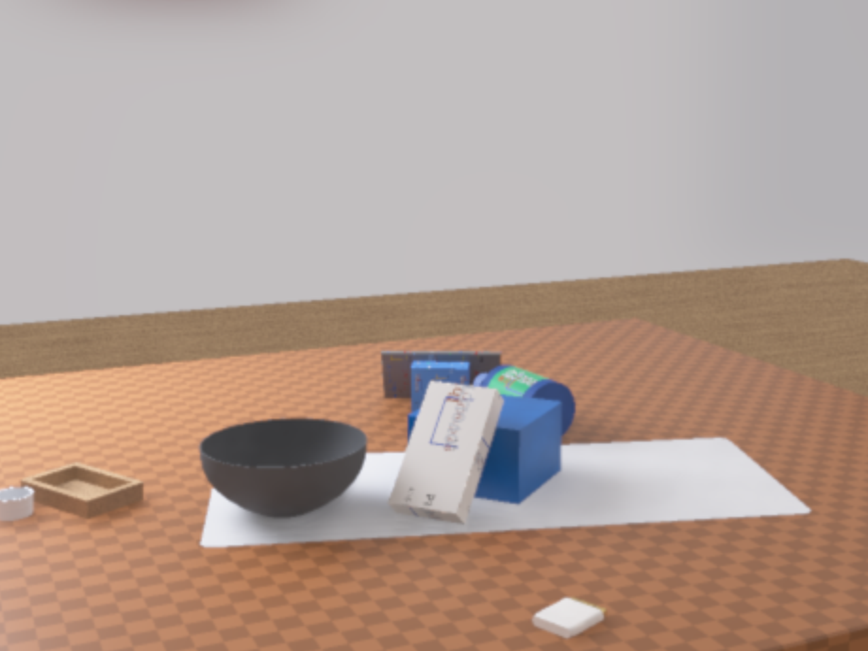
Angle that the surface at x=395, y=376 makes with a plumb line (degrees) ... 28
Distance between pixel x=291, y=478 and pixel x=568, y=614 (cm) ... 28.6
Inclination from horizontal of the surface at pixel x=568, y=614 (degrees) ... 0
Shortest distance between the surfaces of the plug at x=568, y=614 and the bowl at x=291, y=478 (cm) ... 25.2
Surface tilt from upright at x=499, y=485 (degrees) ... 0
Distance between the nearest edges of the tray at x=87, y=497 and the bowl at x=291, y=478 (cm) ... 7.1
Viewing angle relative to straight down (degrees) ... 78
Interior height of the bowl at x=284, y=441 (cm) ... 6.1
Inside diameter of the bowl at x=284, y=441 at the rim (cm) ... 15.0
